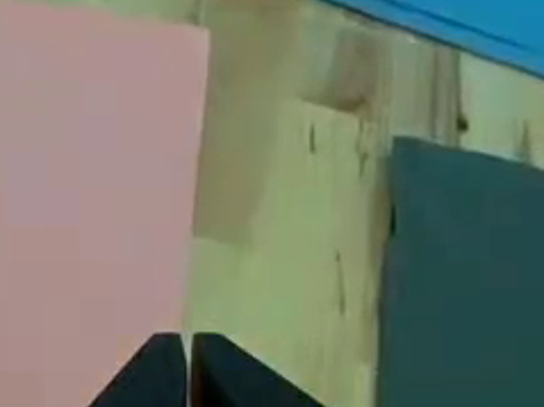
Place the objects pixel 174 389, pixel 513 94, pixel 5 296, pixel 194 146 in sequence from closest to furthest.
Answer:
pixel 174 389 < pixel 5 296 < pixel 194 146 < pixel 513 94

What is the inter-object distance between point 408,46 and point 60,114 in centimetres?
17.2

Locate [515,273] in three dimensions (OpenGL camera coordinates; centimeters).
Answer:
(9.3, -2.8, -31.1)

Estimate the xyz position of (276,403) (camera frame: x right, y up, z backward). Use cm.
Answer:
(0.0, -2.2, -8.1)

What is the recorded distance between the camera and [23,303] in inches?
9.49

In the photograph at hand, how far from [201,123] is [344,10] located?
0.354 ft

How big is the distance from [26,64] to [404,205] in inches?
6.48

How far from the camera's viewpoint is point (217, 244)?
0.914 ft

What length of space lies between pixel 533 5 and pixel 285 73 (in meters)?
0.148

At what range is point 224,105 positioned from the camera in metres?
0.316

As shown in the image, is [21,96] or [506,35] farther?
[506,35]

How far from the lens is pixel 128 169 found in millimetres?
284

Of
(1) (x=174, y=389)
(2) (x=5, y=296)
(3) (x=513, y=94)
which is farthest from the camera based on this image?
(3) (x=513, y=94)

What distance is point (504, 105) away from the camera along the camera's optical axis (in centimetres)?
36.7

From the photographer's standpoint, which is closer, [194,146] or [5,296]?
[5,296]

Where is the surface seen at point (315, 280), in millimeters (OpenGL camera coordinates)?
(15, -29, -283)

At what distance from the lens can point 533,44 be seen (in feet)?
1.282

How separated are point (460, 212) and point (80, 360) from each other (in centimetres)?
16.7

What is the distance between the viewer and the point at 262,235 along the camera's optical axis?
0.287 meters

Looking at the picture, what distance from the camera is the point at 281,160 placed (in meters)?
0.310

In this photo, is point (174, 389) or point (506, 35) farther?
point (506, 35)

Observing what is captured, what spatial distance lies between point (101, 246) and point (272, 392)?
0.189 m

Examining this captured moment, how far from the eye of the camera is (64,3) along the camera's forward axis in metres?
0.321
